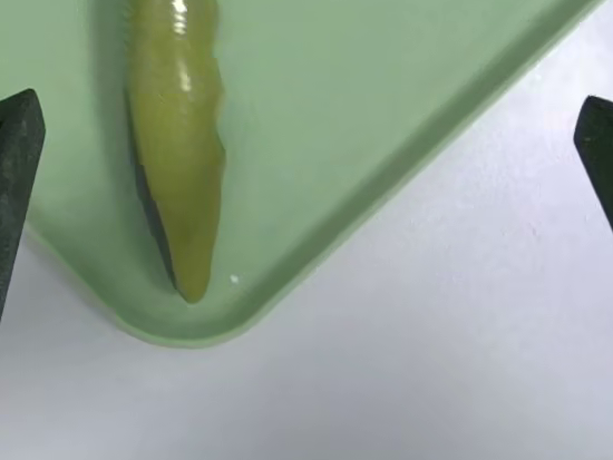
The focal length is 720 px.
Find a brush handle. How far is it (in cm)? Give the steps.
Location: (172, 72)
Opposite edges: (130, 109), (219, 106)
Apparent span = √((219 - 130)² + (109 - 106)²) = 89 px
Real span ≈ 2.7 cm
Depth = focal length · real span / apparent span = 720 · 2.7 / 89 = 21.8 cm
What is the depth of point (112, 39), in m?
0.234
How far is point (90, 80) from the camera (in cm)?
23.5
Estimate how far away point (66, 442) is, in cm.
24.3
